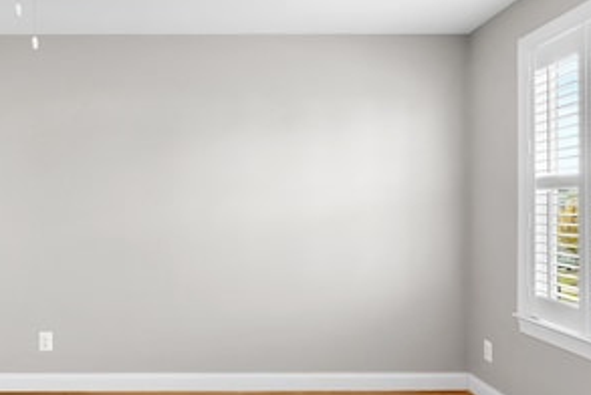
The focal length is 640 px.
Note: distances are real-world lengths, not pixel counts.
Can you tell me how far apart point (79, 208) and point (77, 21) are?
1.19 metres

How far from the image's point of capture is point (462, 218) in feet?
14.4

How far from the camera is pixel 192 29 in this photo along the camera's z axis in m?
4.04

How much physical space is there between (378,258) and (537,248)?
3.48 ft

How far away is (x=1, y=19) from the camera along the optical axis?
3682mm

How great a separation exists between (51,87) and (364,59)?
6.77 ft

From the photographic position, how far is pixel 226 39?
4.20 metres

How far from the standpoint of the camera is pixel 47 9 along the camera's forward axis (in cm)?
352

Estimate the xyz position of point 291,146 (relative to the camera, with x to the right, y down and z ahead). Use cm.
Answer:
(-4, -34, 426)

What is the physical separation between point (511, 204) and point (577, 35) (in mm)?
1017

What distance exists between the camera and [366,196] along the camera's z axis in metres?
4.32

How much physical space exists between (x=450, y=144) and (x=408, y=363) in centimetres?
148

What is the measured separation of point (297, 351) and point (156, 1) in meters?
2.37

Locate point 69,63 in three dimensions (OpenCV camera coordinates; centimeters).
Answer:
(-149, -88, 408)

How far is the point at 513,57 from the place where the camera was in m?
3.78

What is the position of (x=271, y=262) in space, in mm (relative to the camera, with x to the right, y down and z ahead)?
(-175, 436, 4244)

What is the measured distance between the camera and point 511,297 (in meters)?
3.80

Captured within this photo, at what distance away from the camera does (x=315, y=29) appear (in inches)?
163
